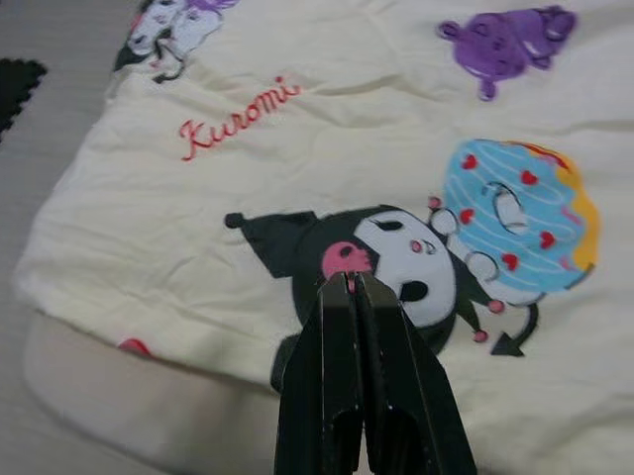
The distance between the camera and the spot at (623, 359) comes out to 26.7 centimetres.
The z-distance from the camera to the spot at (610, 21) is 37.1 centimetres.
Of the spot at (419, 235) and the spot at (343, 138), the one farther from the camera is the spot at (343, 138).
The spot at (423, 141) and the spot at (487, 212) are 8.9 centimetres apart.
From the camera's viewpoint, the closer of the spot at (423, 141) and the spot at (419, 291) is the spot at (419, 291).
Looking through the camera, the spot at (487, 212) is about 32.3 centimetres away.
